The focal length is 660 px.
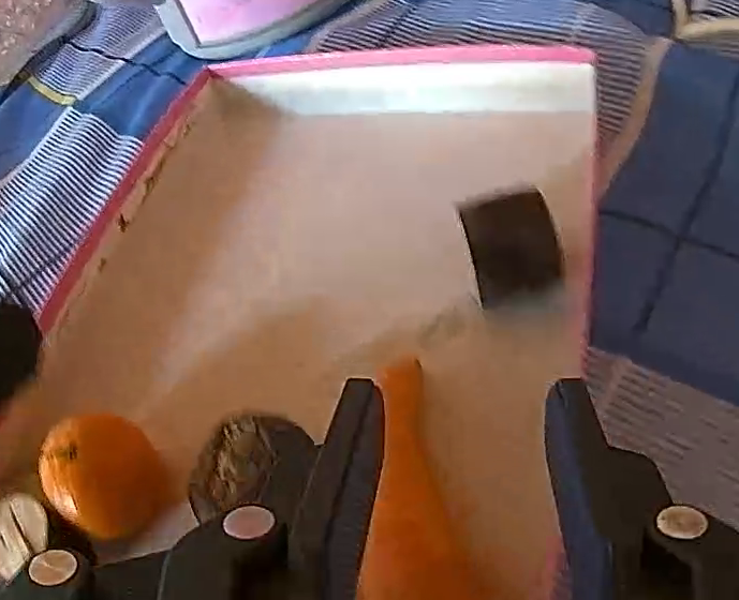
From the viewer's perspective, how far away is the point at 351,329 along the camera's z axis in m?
0.22

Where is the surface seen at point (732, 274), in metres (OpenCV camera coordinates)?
(0.117, -0.006, 0.192)

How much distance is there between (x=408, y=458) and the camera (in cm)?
16.9

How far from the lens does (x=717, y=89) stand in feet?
0.72

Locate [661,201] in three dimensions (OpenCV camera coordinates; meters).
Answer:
(0.103, -0.034, 0.216)

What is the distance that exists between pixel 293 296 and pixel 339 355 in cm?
3.3

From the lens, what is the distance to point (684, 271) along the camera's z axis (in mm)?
198

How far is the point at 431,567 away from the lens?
0.466 ft

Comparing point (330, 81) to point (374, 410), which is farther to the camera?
point (330, 81)

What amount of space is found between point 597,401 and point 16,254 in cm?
28.1

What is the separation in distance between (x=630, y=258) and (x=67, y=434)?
188mm

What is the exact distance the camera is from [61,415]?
0.735 ft

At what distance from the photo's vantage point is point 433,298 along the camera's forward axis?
0.22 m

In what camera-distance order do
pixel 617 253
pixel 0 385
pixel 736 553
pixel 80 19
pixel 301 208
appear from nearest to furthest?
pixel 736 553
pixel 0 385
pixel 617 253
pixel 301 208
pixel 80 19

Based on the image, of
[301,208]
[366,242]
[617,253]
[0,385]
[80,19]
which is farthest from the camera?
[80,19]

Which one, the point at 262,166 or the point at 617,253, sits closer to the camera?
the point at 617,253

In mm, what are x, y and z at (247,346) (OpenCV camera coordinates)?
(-43, 17, 227)

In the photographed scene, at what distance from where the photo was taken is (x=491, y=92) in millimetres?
252

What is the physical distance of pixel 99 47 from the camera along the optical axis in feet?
1.47

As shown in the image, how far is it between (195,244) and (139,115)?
0.14 meters

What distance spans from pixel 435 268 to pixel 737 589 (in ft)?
0.56

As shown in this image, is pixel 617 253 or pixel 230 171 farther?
pixel 230 171

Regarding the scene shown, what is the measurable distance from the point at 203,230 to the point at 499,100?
133mm
